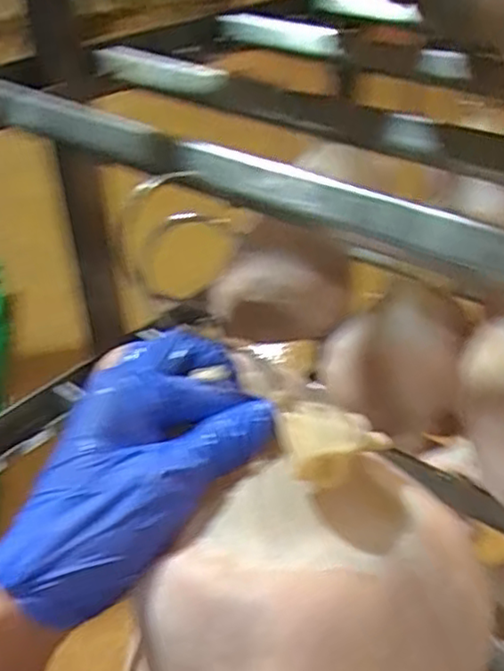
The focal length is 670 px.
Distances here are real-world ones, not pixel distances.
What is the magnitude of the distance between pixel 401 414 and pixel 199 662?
35.7 cm

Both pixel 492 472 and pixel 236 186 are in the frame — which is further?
pixel 492 472

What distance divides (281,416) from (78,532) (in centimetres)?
8.8

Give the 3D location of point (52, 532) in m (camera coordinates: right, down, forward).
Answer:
(-0.073, 0.072, 0.242)

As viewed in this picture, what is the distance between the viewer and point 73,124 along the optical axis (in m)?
0.500

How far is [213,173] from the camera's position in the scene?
17.19 inches

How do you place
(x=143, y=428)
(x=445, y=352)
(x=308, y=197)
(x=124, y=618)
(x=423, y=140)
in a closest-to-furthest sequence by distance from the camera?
(x=143, y=428), (x=308, y=197), (x=423, y=140), (x=445, y=352), (x=124, y=618)

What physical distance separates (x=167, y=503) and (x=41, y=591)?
0.055 meters

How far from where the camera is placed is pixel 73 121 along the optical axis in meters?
0.499

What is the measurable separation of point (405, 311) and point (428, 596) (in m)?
0.318

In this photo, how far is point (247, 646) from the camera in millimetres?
227

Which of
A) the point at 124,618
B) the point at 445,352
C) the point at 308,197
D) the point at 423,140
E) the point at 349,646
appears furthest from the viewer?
the point at 124,618

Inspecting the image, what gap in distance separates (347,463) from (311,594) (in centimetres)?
5.0

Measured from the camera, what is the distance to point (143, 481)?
24.6 centimetres

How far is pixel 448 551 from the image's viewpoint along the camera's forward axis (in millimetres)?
261

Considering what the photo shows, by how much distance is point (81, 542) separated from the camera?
0.789ft

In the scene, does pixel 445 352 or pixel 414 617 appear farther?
pixel 445 352

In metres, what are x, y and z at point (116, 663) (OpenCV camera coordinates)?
(-0.288, 0.696, 1.396)

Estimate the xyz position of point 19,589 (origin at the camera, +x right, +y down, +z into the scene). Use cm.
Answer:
(-8.4, 9.2, 24.1)

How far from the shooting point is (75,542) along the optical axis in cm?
24.0

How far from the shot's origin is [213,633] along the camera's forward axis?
0.231 meters

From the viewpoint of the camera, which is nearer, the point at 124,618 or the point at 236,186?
the point at 236,186

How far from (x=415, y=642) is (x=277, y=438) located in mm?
92
